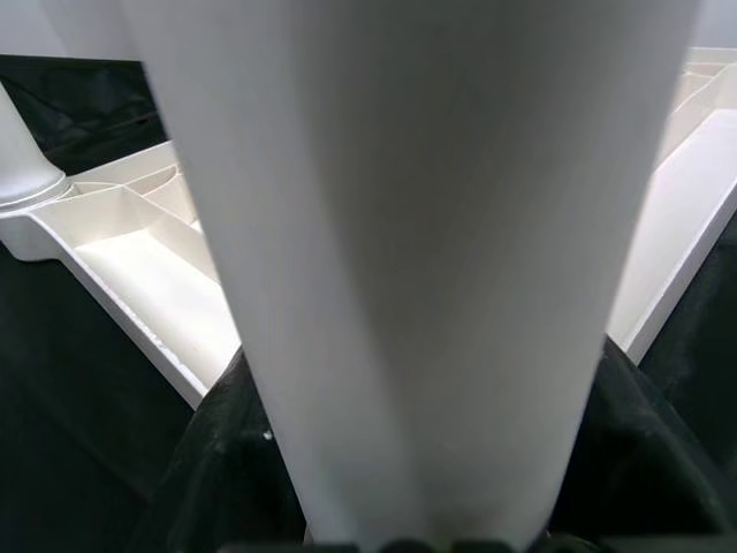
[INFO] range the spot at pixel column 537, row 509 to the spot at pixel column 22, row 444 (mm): 192
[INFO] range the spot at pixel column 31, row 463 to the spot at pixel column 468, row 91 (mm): 201
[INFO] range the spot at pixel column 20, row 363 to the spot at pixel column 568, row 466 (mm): 235
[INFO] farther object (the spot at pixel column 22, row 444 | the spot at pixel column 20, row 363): spot at pixel column 20, row 363
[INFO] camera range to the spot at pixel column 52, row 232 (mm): 266
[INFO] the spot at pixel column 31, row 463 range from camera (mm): 167
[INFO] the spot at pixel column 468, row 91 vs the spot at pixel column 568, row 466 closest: spot at pixel column 468, row 91
